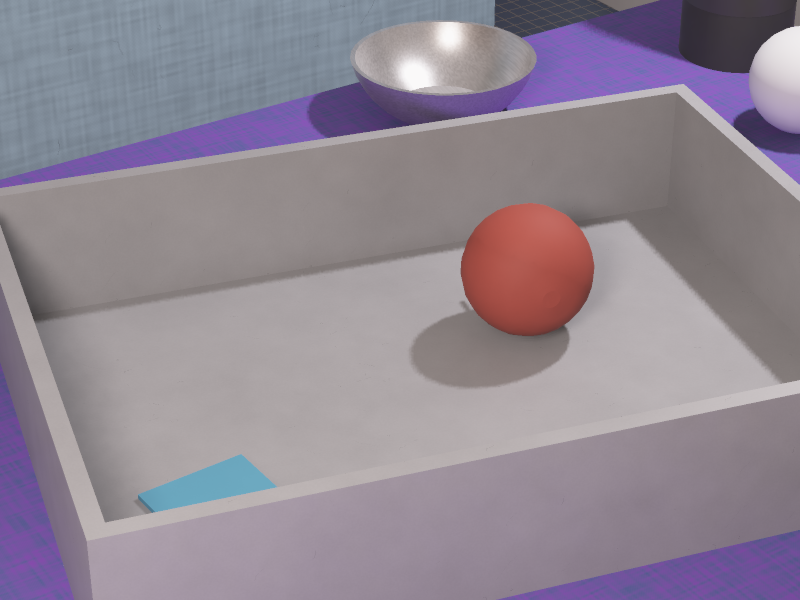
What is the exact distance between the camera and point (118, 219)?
3.243 feet

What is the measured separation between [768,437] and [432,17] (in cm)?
88.5

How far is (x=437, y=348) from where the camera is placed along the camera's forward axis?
97.1cm

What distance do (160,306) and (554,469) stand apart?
11.90 inches

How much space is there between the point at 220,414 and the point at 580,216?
0.894 ft

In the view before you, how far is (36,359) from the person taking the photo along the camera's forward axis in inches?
32.63

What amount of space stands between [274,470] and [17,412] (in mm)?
134

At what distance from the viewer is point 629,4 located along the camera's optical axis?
329.8cm

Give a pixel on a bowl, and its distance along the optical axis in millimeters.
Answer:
[442, 69], 1247 millimeters

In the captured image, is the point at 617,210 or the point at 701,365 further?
the point at 617,210

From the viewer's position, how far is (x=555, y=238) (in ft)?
3.10

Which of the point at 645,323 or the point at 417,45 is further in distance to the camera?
the point at 417,45

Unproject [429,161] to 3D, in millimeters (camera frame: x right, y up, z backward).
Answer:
(16, 75, -1034)

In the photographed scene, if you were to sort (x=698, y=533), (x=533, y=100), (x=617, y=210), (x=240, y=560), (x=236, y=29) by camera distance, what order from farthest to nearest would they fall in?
(x=236, y=29)
(x=533, y=100)
(x=617, y=210)
(x=698, y=533)
(x=240, y=560)

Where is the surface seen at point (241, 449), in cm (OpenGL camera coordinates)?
(-7.4, -7.0, -89.5)

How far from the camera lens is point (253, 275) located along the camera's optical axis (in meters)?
1.03

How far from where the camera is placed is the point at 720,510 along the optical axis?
824mm

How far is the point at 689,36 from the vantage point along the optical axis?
50.41 inches
